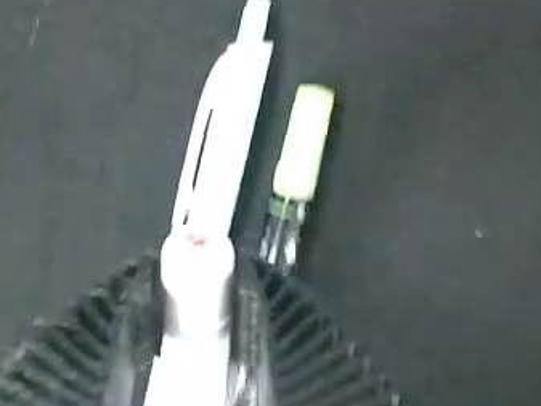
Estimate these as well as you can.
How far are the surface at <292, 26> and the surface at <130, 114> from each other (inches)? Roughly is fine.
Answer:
2
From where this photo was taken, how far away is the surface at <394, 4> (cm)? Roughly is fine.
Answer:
17
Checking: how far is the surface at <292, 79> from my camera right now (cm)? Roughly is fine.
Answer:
18
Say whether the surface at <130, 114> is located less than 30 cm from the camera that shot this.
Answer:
Yes
